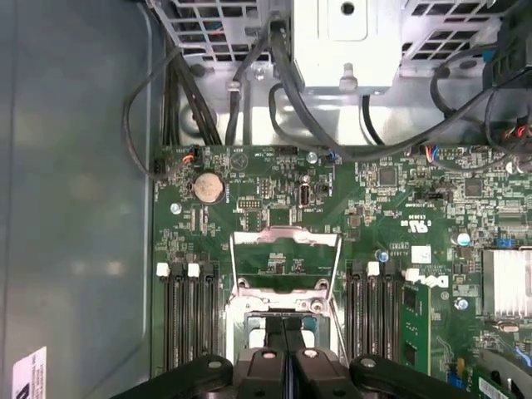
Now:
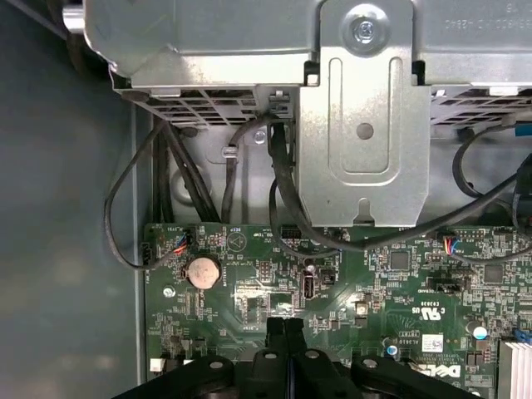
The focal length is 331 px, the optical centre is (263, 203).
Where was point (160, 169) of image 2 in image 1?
[171, 104]
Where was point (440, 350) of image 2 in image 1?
[429, 261]
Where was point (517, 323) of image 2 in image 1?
[498, 234]
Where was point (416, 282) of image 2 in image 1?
[403, 196]
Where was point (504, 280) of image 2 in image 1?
[483, 194]
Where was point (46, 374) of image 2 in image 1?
[71, 215]
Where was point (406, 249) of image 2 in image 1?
[393, 167]
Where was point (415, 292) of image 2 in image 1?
[403, 206]
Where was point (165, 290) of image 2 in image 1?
[172, 206]
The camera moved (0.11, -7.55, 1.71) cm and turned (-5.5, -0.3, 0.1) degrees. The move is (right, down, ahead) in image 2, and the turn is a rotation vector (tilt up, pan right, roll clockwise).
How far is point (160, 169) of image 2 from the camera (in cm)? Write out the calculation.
Match in image 1: (171, 104)
Lens distortion: small
Corrected for the turn = (171, 104) rotated by (5.5, 0.3, -0.1) degrees = (170, 69)
Disparity in y = 69 − 169 = -100 px
Pixels from centre = 69 − 203 = -134 px
Depth = (focal length × move down − pixels from centre × move ahead) / disparity = (331 × (-7.55) − (-134) × 1.71) / (-100) = (-2499.05 − (-229.14)) / (-100) = -2269.91 / (-100) = 22.7 cm
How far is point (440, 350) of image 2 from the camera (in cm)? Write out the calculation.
Match in image 1: (429, 261)
Lens distortion: small
Corrected for the turn = (429, 261) rotated by (5.5, 0.3, -0.1) degrees = (429, 229)
Disparity in y = 229 − 350 = -121 px
Pixels from centre = 229 − 203 = 26 px
Depth = (focal length × move down − pixels from centre × move ahead) / disparity = (331 × (-7.55) − 26 × 1.71) / (-121) = (-2499.05 − 44.46) / (-121) = -2543.51 / (-121) = 21.0 cm
